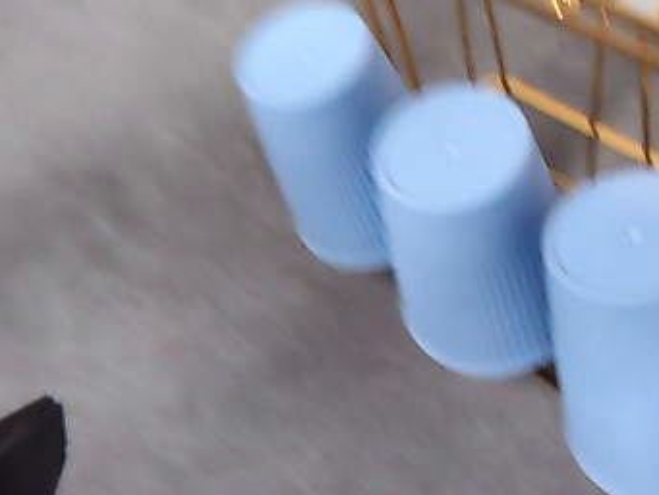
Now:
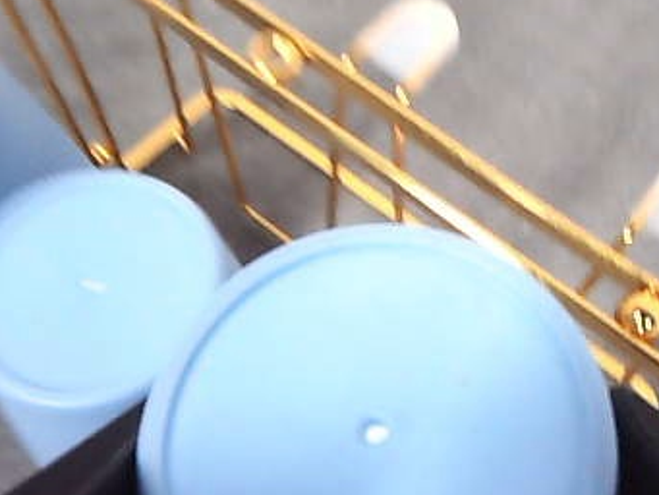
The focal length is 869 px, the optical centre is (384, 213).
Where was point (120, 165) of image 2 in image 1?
hidden
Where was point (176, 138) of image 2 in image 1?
hidden
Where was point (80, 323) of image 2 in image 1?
[447, 167]
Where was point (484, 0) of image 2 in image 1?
out of view
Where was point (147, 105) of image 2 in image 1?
hidden
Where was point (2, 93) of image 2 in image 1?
[380, 56]
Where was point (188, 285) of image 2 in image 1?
[511, 143]
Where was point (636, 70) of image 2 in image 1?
out of view
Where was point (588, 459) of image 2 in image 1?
moved
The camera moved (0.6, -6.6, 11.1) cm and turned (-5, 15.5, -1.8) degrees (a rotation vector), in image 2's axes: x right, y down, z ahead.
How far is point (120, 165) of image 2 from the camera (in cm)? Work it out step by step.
Same point in image 1: hidden, so can't triangulate
Depth ≈ 35.9 cm
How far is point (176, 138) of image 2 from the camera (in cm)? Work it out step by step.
Same point in image 1: hidden, so can't triangulate
Depth ≈ 37.7 cm
